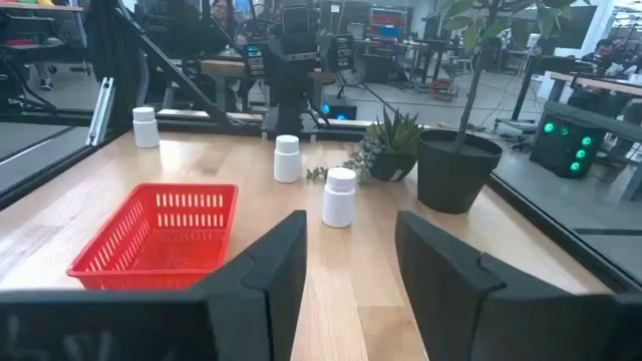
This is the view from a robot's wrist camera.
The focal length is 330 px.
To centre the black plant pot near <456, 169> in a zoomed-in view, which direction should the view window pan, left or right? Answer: right
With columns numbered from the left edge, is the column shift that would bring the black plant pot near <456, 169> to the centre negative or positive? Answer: negative
